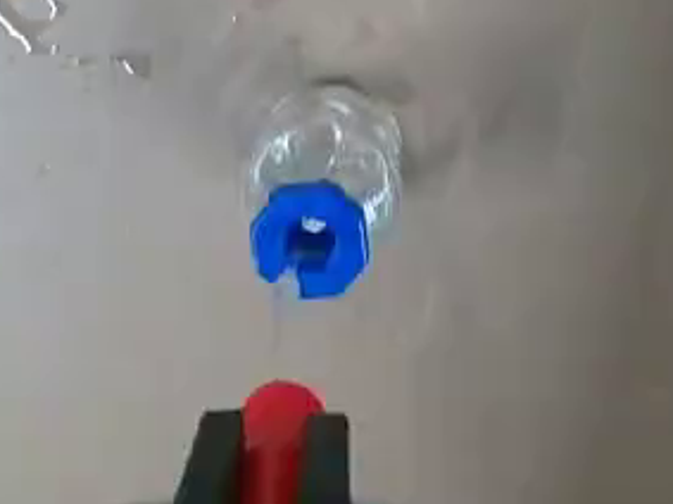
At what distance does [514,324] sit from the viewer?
0.395 metres

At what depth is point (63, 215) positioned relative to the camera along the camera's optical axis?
39.1cm

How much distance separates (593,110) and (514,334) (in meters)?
0.101

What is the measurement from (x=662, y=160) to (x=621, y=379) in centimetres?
9.7

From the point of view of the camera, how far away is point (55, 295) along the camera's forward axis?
405 mm

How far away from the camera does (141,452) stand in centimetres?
43.1

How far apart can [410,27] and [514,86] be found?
1.86 inches

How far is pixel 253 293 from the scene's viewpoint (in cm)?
39.8

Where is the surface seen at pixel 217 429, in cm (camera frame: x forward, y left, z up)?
(14.5, 1.8, -2.7)

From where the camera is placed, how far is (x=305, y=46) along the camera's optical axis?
35.6cm

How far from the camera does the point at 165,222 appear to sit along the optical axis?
1.275ft

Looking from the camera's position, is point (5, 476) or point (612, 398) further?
point (5, 476)

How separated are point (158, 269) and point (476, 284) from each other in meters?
0.135

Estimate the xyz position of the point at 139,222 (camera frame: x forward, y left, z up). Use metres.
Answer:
(0.389, 0.083, 0.013)

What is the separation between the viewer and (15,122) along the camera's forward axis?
377mm

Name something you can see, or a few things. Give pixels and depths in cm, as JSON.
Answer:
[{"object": "bottle", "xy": [326, 169], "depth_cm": 29.5}]

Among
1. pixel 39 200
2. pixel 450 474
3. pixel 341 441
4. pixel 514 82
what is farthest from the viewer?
pixel 450 474

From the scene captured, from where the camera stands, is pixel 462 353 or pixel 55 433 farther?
pixel 55 433
